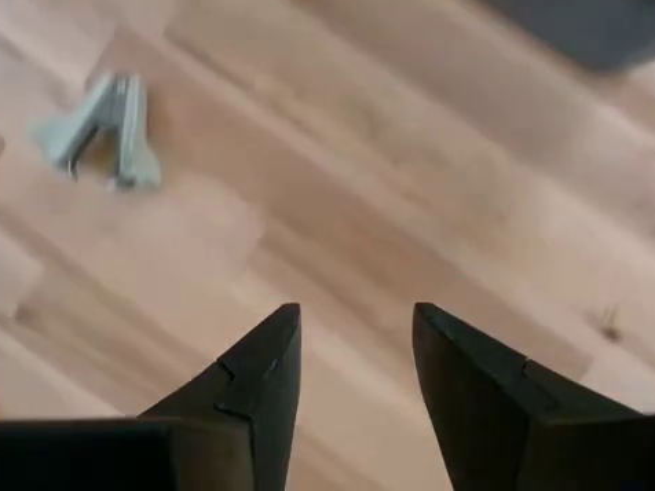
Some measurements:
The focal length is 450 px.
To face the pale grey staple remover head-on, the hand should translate 11.9 centimeters left and 3.9 centimeters up.
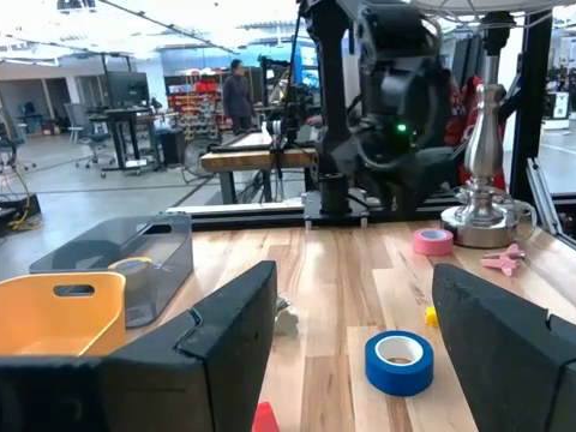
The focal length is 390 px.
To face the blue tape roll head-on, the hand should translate 6.1 centimeters right and 20.1 centimeters down.
